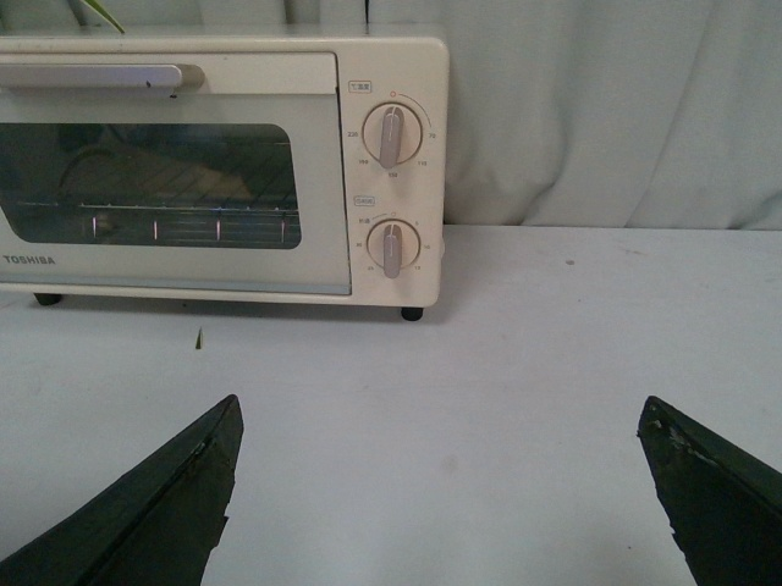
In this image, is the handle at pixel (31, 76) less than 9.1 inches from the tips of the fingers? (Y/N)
N.
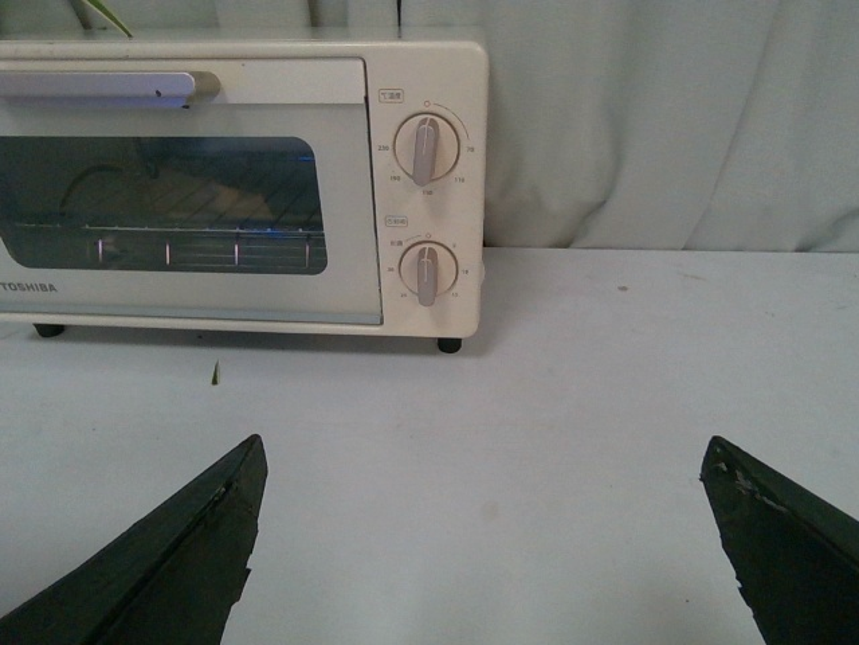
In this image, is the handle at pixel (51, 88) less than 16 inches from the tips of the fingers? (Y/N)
Y.
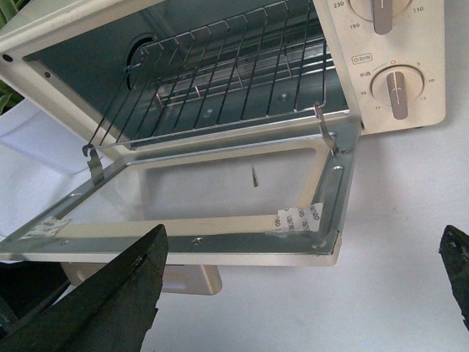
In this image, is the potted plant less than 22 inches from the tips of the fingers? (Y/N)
Y.
